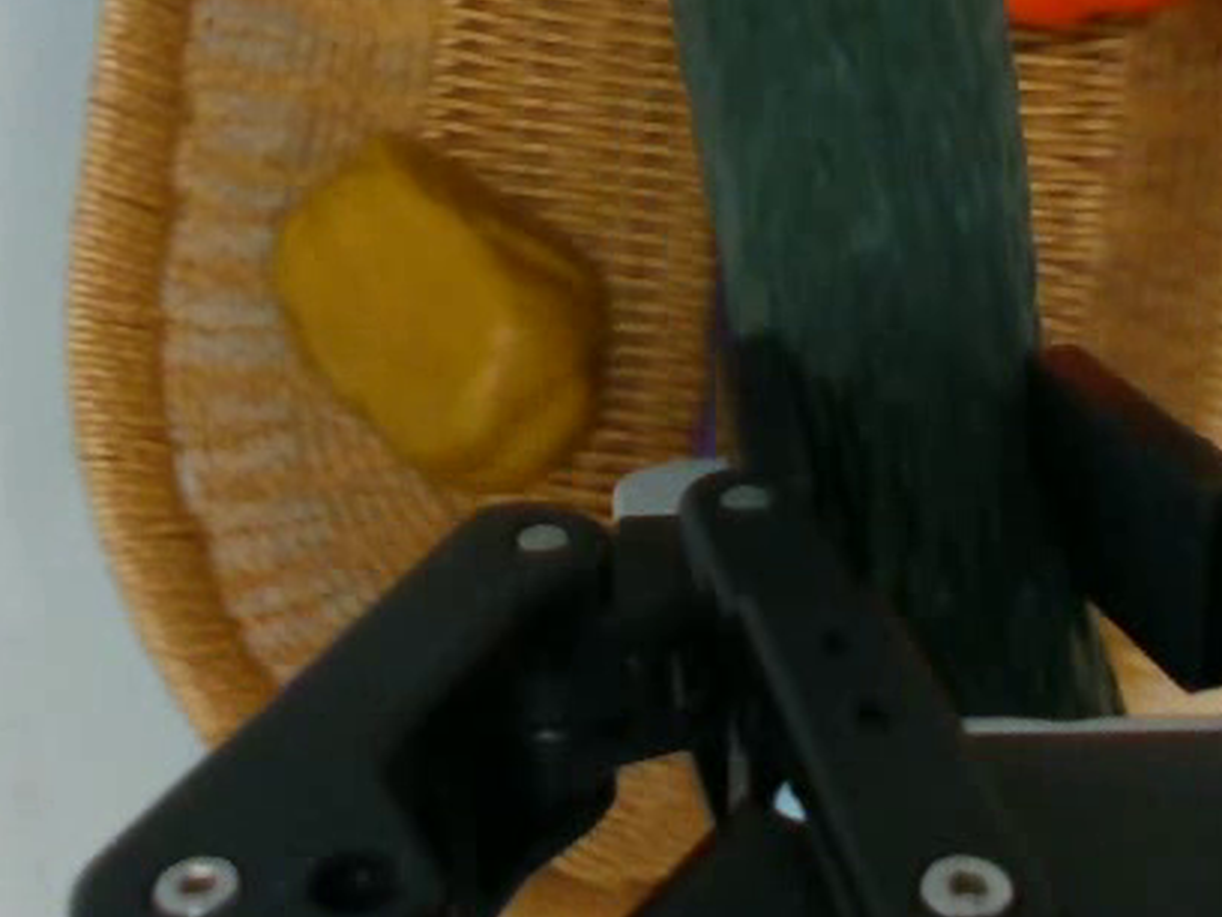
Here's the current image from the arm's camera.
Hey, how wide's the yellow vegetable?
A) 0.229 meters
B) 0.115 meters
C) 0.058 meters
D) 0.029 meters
C
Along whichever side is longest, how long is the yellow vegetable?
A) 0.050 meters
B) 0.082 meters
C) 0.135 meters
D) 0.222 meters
B
